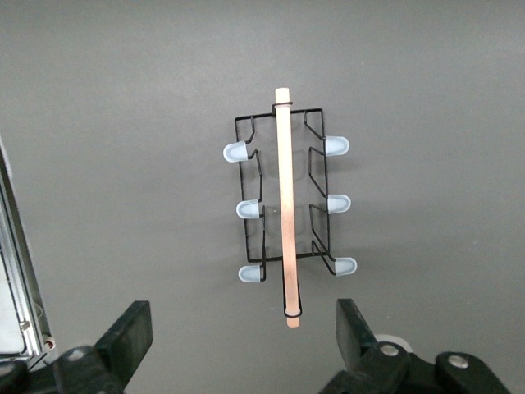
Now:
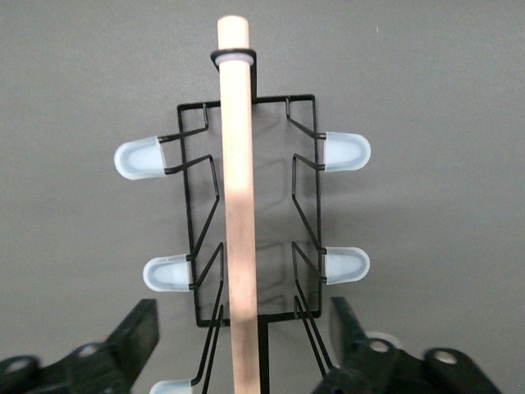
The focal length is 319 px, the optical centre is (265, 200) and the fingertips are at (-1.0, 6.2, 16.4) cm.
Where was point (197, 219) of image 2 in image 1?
[248, 190]
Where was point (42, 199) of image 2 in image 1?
[147, 180]
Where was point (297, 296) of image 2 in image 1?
[314, 240]
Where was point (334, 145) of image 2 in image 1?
[330, 142]
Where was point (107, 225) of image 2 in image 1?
[188, 196]
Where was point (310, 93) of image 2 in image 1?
[319, 107]
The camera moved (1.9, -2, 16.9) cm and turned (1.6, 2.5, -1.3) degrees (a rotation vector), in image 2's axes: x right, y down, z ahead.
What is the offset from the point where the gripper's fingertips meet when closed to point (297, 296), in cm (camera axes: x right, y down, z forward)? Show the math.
In image 1: (314, 240)
Lens distortion: small
Corrected for the turn = (314, 240) rotated by (-1.6, -2.5, 1.3) degrees = (299, 250)
Disparity in y = 250 - 296 = -46 px
Pixels from centre = 250 - 200 = 50 px
Depth = (focal length * move down - pixels from centre * move ahead) / disparity = (319 * (-2) - 50 * 16.9) / (-46) = (-638 - 845) / (-46) = -1483 / (-46) = 32.2 cm
Right of the camera = (x - centre x) * depth / focal length = (297 - 265) * 32.2 / 319 = 3.2 cm
Down from the camera = (y - centre y) * depth / focal length = (296 - 200) * 32.2 / 319 = 9.7 cm
Offset = (right, down, depth) - fingertips = (3.2, 9.7, 32.2) - (-1.0, 6.2, 16.4) = (4.2, 3.5, 15.8) cm
Between the fingers? no
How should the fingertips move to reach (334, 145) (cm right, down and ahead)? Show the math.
In image 1: (330, 142)
Lens distortion: small
Corrected for the turn = (330, 142) rotated by (-1.6, -2.5, 1.3) degrees = (317, 153)
Disparity in x = 317 - 334 = -17 px
Pixels from centre = 317 - 265 = 52 px
Depth = (focal length * move right - pixels from centre * move ahead) / disparity = (319 * 1.9 - 52 * 16.9) / (-17) = (606.1 - 878.8) / (-17) = -272.7 / (-17) = 16.0 cm
Right of the camera = (x - centre x) * depth / focal length = (334 - 265) * 16.0 / 319 = 3.5 cm
Down from the camera = (y - centre y) * depth / focal length = (145 - 200) * 16.0 / 319 = -2.8 cm
Offset = (right, down, depth) - fingertips = (3.5, -2.8, 16.0) - (-1.0, 6.2, 16.4) = (4.5, -9.0, -0.4) cm
Between the fingers? no
